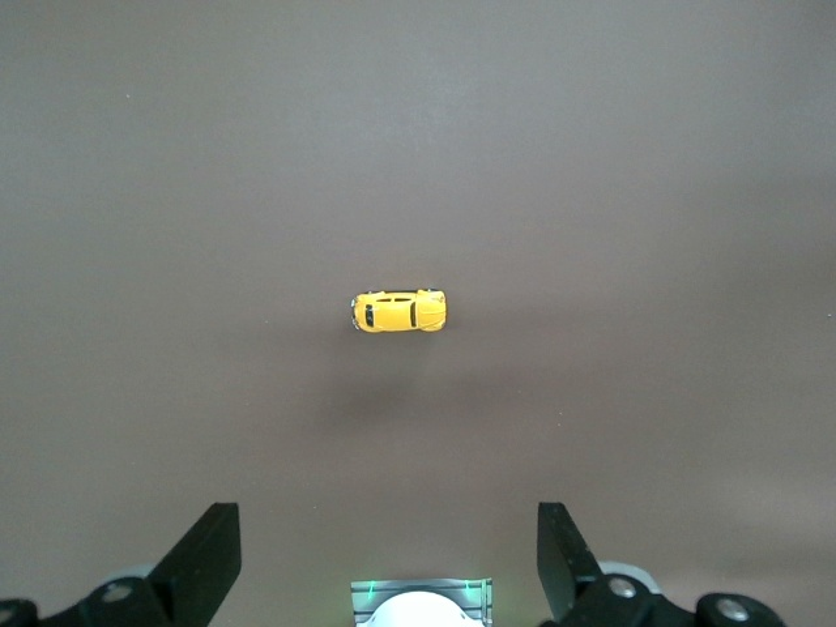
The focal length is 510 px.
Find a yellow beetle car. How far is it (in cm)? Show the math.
Pixel: (393, 310)
Edges: (352, 311), (446, 309)
Size in pixels = √((446 - 352)² + (311 - 309)²) = 94 px
Real size ≈ 10.8 cm
Depth = focal length · real size / size in pixels = 510 · 10.8 / 94 = 58.6 cm
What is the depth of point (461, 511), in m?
0.67
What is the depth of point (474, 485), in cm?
65.9
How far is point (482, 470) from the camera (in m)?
0.65
